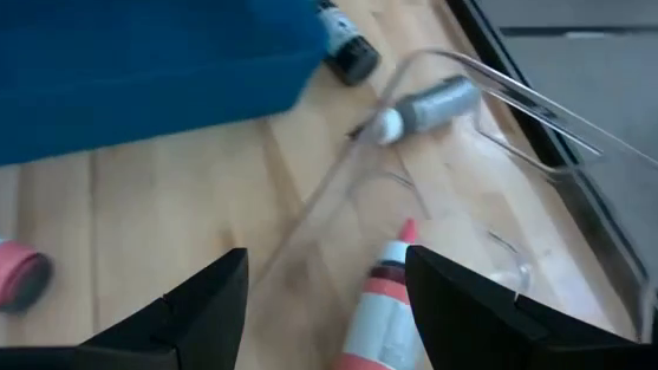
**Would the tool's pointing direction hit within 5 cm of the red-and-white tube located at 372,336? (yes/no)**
No.

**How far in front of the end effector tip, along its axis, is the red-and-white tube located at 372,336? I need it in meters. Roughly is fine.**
0.07 m along the approach axis.

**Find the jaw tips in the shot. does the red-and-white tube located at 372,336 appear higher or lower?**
The red-and-white tube located at 372,336 is lower in the shot.

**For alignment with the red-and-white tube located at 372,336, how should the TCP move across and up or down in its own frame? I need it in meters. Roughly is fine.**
Move 0.03 m right and 0.08 m down.

